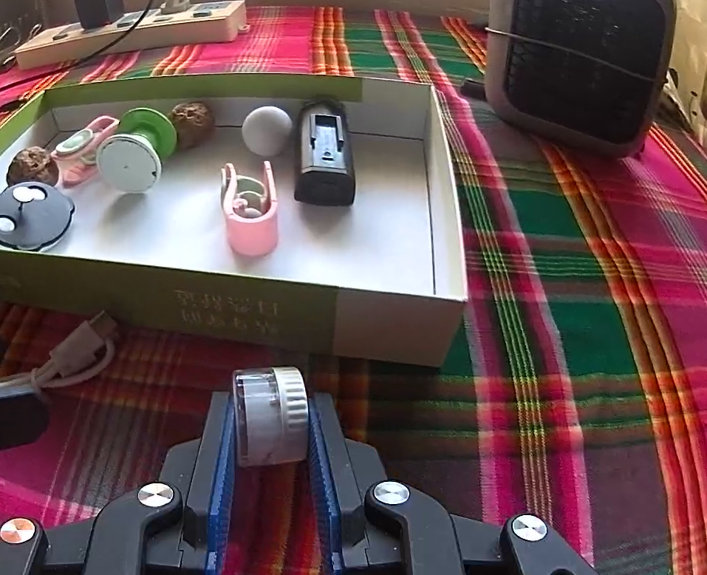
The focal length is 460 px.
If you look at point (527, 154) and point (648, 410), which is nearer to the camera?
point (648, 410)

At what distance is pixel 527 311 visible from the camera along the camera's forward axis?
17.0 cm

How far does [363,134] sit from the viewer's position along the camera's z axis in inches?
9.44

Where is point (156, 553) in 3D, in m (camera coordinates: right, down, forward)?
(-0.031, 0.045, 0.061)

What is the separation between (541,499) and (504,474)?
0.01m

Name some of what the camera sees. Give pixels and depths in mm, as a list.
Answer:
- small white round container (270, 416): 109 mm
- plaid-covered tabletop (603, 389): 148 mm
- green box (388, 326): 134 mm

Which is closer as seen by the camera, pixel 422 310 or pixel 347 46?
pixel 422 310

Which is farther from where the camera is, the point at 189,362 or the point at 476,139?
the point at 476,139

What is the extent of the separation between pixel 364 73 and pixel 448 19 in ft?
0.76

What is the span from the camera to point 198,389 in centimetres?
13.8

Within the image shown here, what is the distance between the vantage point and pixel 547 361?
15.5cm

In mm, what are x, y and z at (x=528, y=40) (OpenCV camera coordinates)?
(107, -138, 220)

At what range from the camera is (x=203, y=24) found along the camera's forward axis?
0.35 metres

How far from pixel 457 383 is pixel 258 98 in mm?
176

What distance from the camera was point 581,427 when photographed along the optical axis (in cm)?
13.8

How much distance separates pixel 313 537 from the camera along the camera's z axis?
111 millimetres

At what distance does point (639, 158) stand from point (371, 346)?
0.867 ft

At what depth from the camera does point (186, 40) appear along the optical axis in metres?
0.35
